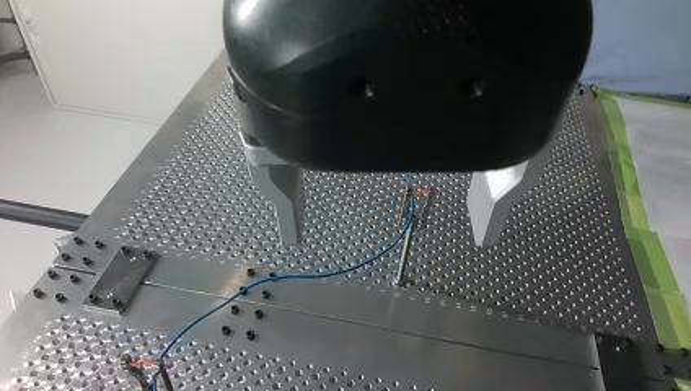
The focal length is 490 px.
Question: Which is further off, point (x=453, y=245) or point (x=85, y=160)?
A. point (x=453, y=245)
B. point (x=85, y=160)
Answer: B.

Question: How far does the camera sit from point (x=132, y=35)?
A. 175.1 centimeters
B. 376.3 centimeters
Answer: A.

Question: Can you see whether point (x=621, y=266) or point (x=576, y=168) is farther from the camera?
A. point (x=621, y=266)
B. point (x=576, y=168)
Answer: B.

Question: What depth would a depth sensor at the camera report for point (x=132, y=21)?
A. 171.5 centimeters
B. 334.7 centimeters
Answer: A.

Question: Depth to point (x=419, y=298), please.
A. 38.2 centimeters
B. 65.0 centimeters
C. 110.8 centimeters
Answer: B.

